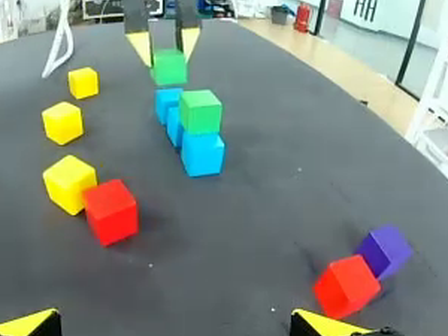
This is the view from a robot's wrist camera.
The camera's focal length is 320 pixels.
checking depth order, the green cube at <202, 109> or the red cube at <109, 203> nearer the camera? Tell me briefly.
It's the red cube.
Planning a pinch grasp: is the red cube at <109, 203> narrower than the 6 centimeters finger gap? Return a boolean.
True
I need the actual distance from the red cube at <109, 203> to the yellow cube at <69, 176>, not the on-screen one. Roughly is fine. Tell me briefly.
Around 4 centimeters, point to point.
